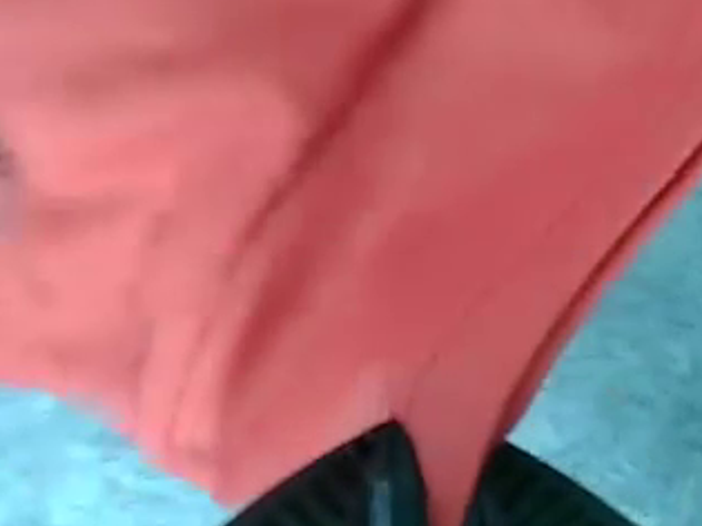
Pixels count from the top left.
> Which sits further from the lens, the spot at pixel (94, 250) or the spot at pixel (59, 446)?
the spot at pixel (59, 446)
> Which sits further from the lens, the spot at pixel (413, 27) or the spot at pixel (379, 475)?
the spot at pixel (413, 27)
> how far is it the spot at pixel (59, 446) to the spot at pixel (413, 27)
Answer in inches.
approximately 4.7 in
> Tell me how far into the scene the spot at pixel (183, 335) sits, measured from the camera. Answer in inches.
approximately 7.7 in
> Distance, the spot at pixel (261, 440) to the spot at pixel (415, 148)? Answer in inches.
approximately 2.5 in
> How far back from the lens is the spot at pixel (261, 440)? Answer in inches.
approximately 7.6 in
